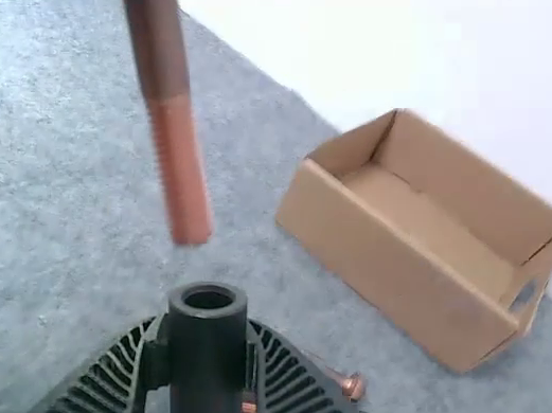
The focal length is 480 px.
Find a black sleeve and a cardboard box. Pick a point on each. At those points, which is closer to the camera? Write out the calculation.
Black sleeve: at (205, 355), depth ≈ 11.6 cm
Cardboard box: at (383, 265), depth ≈ 34.8 cm
Comparison: 11.6 < 34.8
Closer to the camera: black sleeve
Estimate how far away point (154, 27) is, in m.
0.087
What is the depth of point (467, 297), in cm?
31.5
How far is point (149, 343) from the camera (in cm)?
11.5
